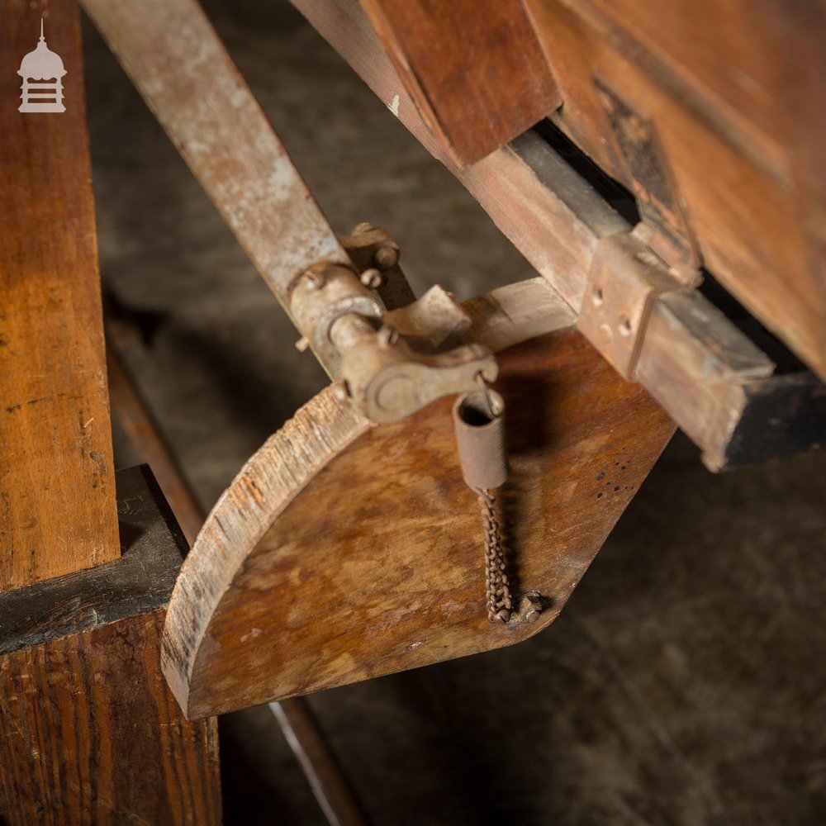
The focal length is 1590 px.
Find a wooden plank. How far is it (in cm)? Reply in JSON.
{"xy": [402, 531], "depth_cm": 81.1}
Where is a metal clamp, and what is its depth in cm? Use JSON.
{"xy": [388, 342], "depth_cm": 70.5}
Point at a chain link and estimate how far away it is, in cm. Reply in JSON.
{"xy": [495, 563], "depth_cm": 84.0}
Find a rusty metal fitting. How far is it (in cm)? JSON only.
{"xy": [626, 296], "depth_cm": 72.1}
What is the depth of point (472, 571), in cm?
86.0
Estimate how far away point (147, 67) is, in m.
0.718
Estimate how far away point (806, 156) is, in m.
0.554
